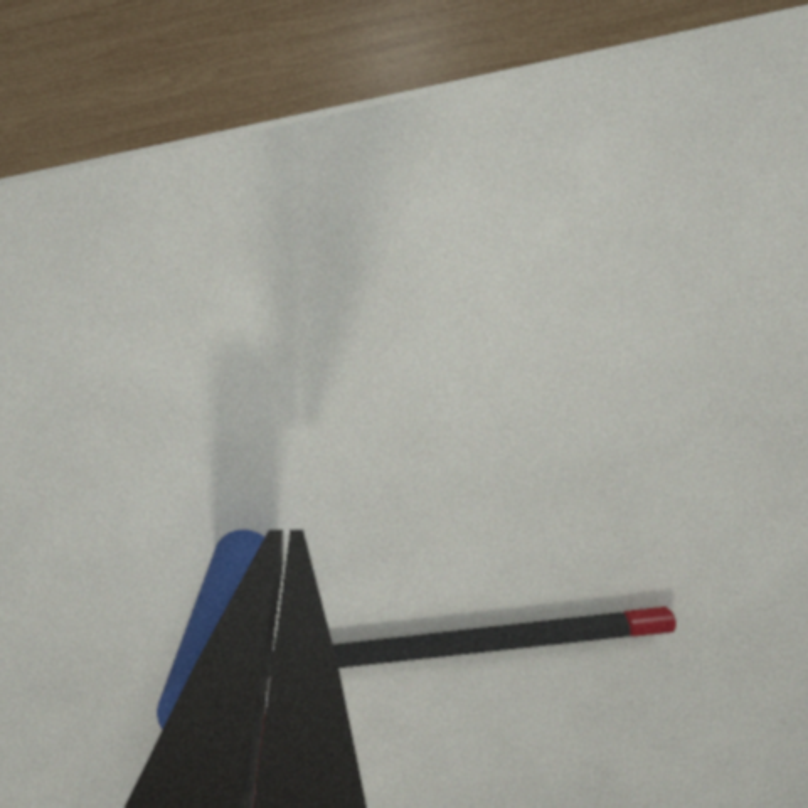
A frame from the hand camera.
sideways and vertical correction to aim the gripper at the pencil? Measure in millimeters.
Right by 69 mm; down by 48 mm
Where's the point at (571, 514) relative to the claw, left or right?
Right
Along the approach direction, how far is the pencil past the fingertips? Measure in millimeters.
24 mm
How much more must the gripper move forward for its fingers to be level with the point at (571, 514)? Measure in millimeters.
31 mm
